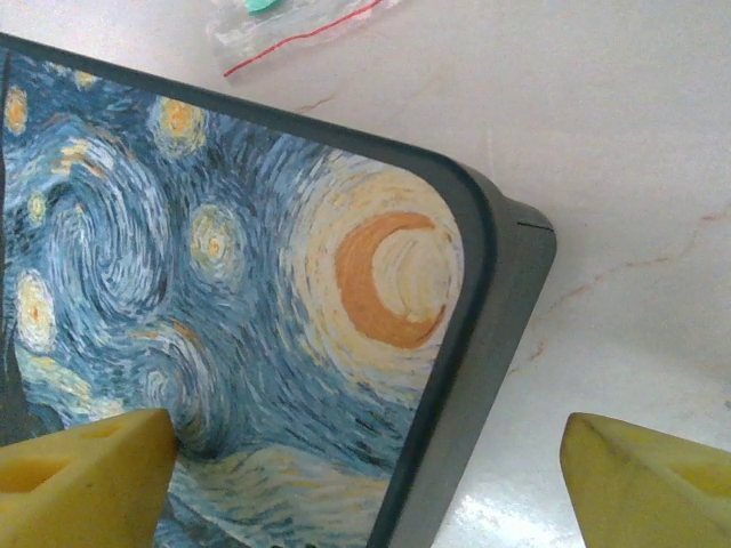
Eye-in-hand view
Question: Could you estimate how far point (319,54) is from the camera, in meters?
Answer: Roughly 0.159 m from the viewpoint.

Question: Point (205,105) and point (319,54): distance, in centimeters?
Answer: It's about 8.8 cm.

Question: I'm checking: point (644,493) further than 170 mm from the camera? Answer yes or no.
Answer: no

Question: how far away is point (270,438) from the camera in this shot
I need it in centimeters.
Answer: Maybe 8.4 cm.

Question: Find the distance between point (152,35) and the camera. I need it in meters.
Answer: About 0.206 m from the camera.

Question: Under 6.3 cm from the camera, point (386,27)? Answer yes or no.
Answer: no

